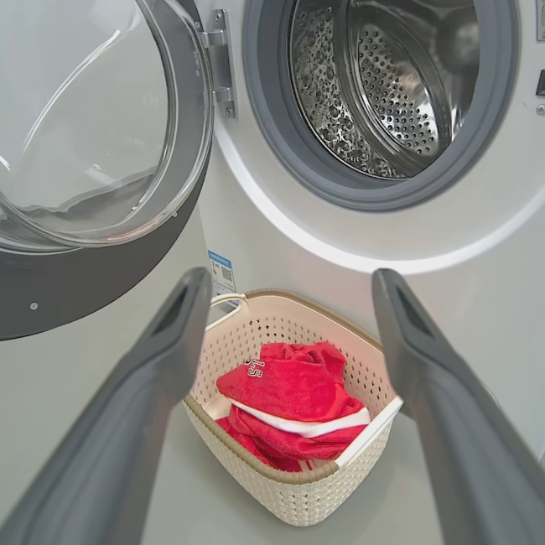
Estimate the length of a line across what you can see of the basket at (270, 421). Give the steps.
Actual span ≈ 24.3 cm
Opposite edges: (238, 480), (332, 314)
Span in pixels = √((332 - 238)² + (480 - 314)²) = 191 px
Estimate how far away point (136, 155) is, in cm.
41.2
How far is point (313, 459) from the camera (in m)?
0.496
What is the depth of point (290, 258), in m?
0.596
